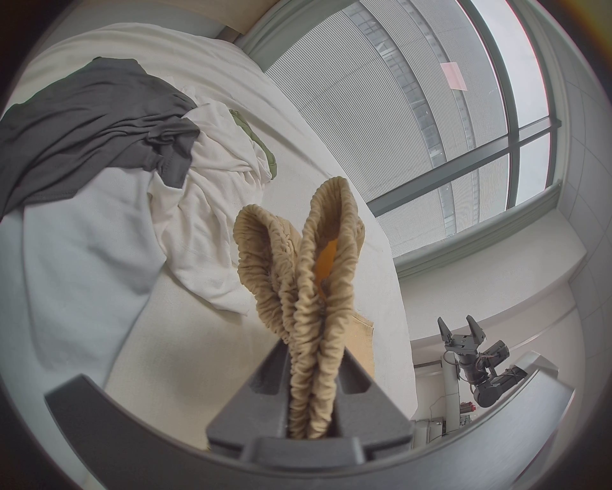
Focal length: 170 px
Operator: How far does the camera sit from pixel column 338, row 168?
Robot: Maybe 88.3 centimeters.
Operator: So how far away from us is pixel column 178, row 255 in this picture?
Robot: I'd say 12.8 centimeters.
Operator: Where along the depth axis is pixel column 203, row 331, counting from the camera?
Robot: Looks like 13.5 centimeters.
